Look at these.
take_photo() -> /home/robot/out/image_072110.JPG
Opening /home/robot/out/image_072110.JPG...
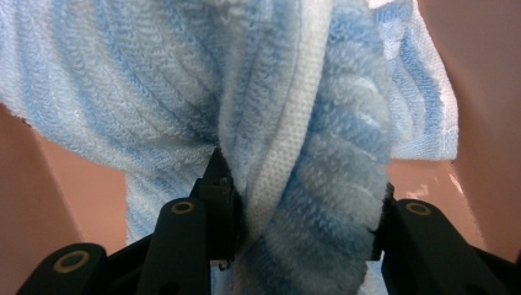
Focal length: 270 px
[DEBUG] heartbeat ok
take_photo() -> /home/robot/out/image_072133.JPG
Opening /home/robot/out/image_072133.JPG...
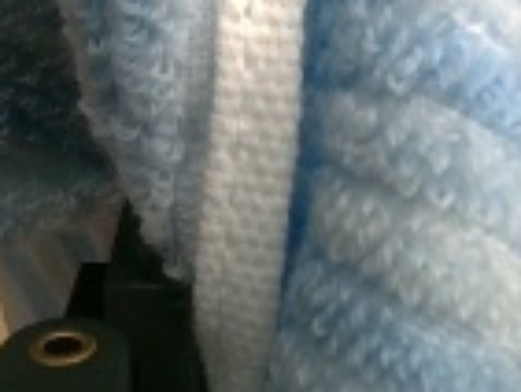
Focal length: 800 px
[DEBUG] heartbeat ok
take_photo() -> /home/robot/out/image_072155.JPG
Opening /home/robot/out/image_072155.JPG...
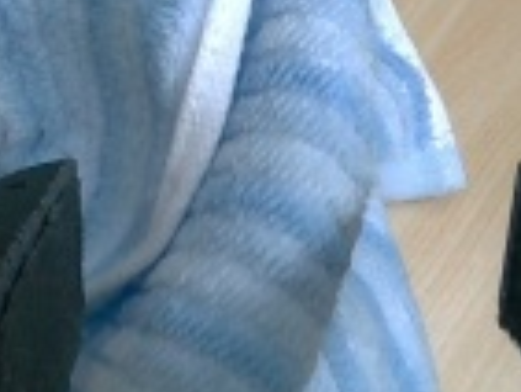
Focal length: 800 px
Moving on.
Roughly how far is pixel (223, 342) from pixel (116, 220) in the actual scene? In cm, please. 2 centimeters
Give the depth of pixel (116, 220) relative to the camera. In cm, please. 11 centimeters
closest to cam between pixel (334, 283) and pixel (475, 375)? Pixel (334, 283)
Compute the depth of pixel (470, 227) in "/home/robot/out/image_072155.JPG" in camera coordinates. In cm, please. 22 centimeters
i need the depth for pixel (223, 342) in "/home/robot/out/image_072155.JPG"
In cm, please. 10 centimeters
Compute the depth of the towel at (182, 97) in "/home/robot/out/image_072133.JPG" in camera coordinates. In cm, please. 7 centimeters
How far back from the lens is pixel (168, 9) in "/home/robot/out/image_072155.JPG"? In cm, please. 11 centimeters
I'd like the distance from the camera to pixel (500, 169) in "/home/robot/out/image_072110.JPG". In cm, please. 12 centimeters
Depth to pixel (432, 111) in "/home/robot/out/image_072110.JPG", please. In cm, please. 11 centimeters
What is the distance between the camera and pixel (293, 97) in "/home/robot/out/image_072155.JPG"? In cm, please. 11 centimeters
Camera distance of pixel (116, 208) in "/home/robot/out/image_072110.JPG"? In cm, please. 12 centimeters
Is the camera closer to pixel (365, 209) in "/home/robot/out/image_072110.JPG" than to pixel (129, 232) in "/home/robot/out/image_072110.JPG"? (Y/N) Y
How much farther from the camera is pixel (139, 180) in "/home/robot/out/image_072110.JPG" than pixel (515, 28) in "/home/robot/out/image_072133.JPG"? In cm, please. 4 centimeters
